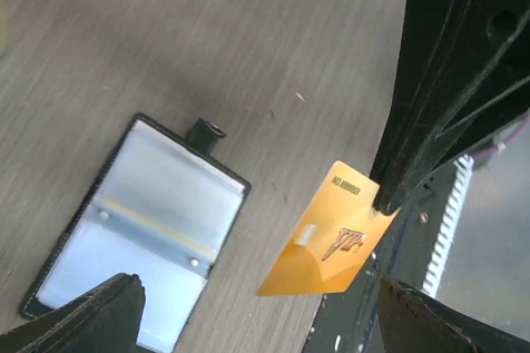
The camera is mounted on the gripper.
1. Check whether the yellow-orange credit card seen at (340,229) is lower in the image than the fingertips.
no
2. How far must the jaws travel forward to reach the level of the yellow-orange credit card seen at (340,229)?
approx. 25 mm
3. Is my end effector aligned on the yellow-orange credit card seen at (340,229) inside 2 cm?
no
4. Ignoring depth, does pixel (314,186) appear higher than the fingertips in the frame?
yes
